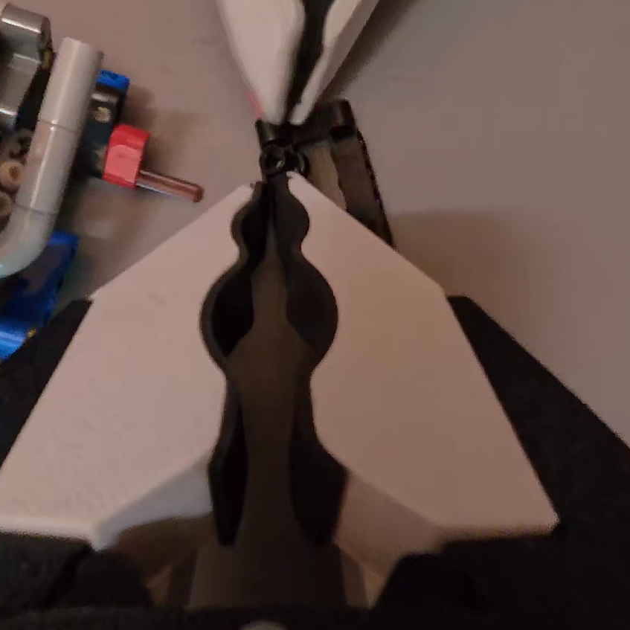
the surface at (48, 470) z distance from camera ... 7 centimeters
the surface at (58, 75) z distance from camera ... 10 centimeters
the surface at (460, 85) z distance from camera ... 16 centimeters
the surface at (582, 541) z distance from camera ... 7 centimeters
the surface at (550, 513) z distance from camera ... 7 centimeters
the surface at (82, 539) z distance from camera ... 6 centimeters
